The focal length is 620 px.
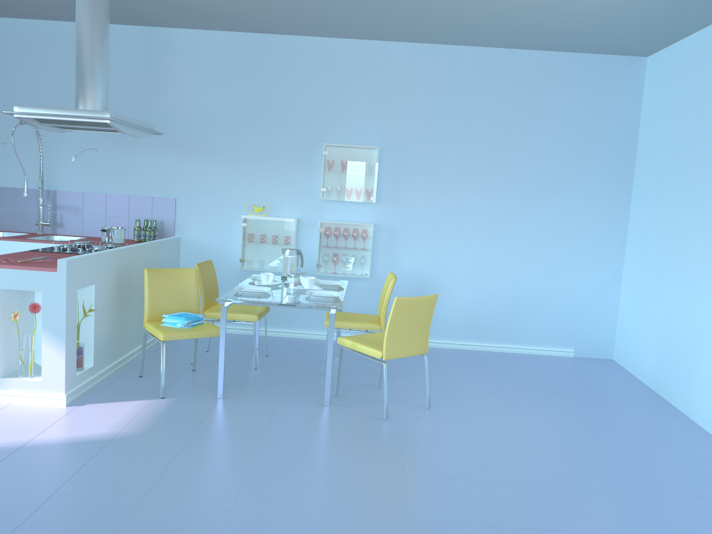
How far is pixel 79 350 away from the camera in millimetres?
3535

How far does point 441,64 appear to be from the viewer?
5014 mm

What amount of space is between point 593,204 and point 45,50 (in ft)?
15.4

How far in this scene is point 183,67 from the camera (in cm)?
506

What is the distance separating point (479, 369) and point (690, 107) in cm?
232

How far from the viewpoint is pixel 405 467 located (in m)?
2.86

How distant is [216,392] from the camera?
12.3 ft

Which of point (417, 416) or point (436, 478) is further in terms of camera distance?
point (417, 416)

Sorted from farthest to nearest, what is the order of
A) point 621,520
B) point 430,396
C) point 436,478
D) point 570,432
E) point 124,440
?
point 430,396 > point 570,432 > point 124,440 > point 436,478 > point 621,520

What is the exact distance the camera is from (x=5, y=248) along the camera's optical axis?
183 inches

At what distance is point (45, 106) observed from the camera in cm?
512

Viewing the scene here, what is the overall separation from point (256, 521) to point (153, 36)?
13.6 feet

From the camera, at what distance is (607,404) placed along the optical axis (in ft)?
13.1

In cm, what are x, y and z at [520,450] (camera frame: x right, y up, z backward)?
(84, -94, -315)

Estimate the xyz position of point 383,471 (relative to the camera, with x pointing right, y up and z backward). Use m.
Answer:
(0.13, -0.93, -2.81)

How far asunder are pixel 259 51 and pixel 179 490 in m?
3.67

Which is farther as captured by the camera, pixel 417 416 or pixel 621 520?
pixel 417 416

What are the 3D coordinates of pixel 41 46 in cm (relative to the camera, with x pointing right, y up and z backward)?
(-259, 182, -507)

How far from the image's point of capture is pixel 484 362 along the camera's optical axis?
191 inches

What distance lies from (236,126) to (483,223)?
2.21 meters

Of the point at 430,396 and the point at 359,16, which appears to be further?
the point at 359,16

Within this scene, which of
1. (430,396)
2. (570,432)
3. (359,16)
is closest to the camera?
(570,432)

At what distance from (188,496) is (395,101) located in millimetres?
3588
